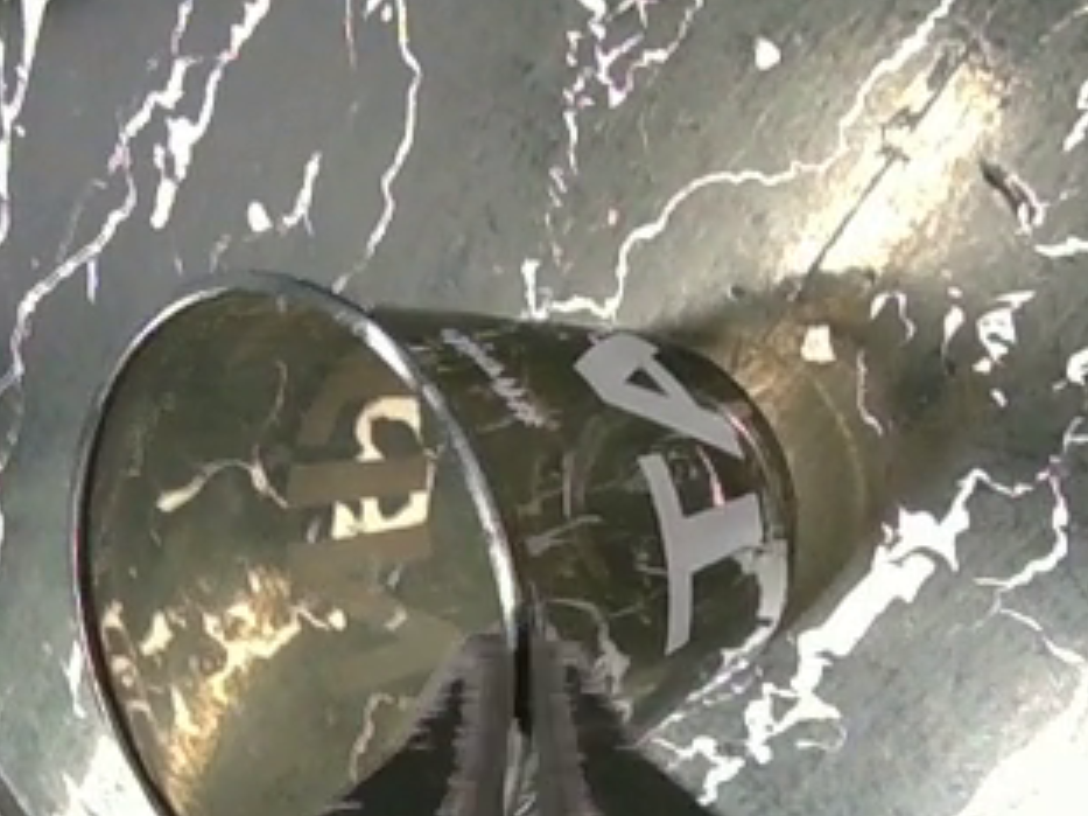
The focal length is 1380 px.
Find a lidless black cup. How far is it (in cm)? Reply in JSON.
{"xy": [330, 488], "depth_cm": 21.2}
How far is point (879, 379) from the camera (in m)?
0.223
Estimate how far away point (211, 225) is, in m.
0.315
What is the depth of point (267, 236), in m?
0.304
